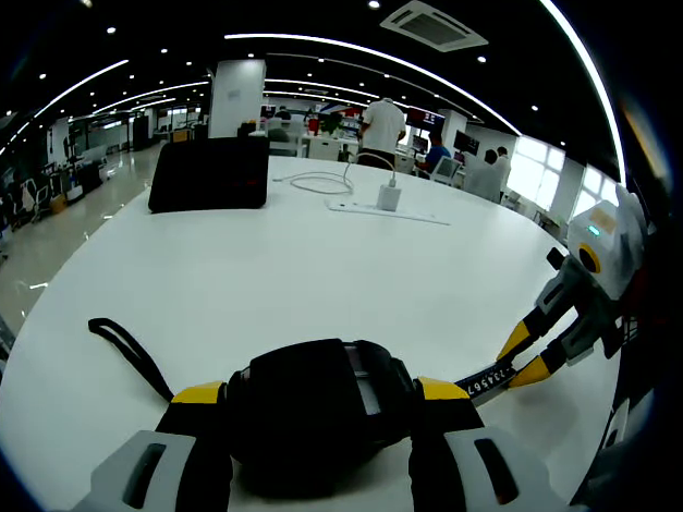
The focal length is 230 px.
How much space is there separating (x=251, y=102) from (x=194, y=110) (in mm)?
1530

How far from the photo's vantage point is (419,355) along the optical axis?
0.593 ft

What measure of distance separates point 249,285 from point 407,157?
3.626m

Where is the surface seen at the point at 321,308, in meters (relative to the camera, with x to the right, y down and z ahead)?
(-0.018, 0.049, 0.210)

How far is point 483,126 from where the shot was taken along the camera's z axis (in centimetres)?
508.7

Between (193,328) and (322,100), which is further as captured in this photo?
(322,100)

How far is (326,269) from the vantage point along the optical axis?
0.264 metres

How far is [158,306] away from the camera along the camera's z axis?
16.4 cm

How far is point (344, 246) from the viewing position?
1.044 feet

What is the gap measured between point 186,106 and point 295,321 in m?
6.540

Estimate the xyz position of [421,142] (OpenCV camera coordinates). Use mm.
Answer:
(1394, -1989, 3519)

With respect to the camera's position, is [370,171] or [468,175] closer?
[370,171]

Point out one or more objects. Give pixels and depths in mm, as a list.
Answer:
- rounded black tape measure case [310,421]: 54 mm

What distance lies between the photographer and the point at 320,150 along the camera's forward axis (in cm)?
304.8

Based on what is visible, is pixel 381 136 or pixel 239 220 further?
pixel 381 136

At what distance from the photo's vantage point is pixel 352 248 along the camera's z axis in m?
0.315

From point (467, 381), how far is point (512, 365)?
0.230ft

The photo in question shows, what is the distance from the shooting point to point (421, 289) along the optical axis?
266 millimetres
